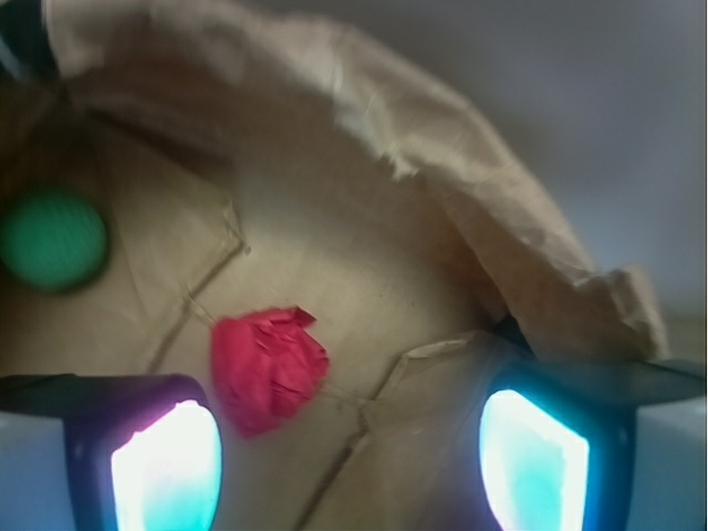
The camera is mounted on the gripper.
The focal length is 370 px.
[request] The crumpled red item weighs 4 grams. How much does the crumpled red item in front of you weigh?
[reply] The crumpled red item weighs 4 grams.
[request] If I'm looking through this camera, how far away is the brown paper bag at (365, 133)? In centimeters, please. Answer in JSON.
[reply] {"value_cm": 8.9}
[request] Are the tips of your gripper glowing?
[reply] Yes, they are.
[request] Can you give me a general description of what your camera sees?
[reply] I'm looking into an open brown paper bag with a torn, wrinkled rim. Inside are a green ball at the left and a crumpled red piece of paper or wrapper near the middle. My two gripper fingers, with brightly glowing tips, show at the bottom corners against a grey background beyond the bag.
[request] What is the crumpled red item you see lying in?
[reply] A brown paper bag.
